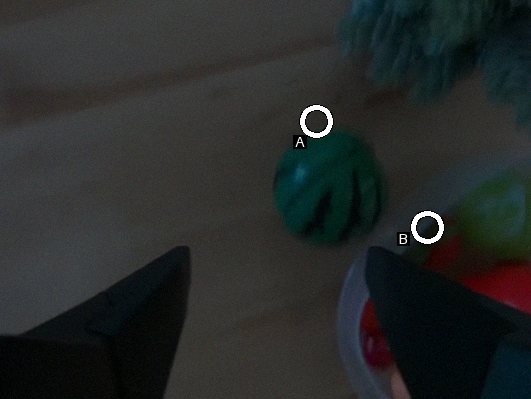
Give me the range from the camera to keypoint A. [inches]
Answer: about 9.3 in
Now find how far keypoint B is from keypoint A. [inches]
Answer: about 3.8 in
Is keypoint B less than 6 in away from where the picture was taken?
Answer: no
